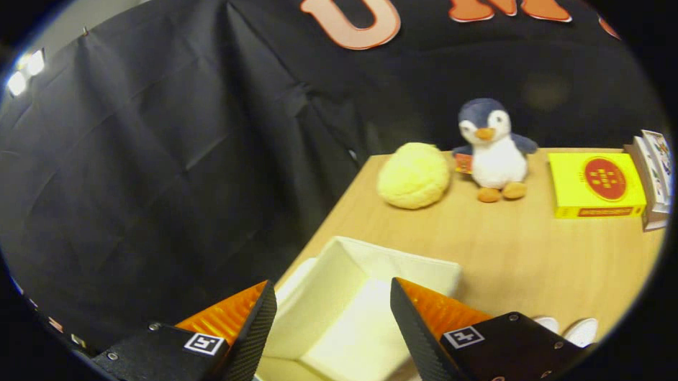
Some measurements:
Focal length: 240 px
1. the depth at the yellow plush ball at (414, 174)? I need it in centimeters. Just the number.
47.1
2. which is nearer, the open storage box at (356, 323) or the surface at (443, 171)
open storage box at (356, 323)
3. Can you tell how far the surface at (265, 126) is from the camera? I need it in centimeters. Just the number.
81.1
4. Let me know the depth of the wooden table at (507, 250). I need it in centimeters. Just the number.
32.8
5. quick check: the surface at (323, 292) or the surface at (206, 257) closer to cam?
surface at (323, 292)
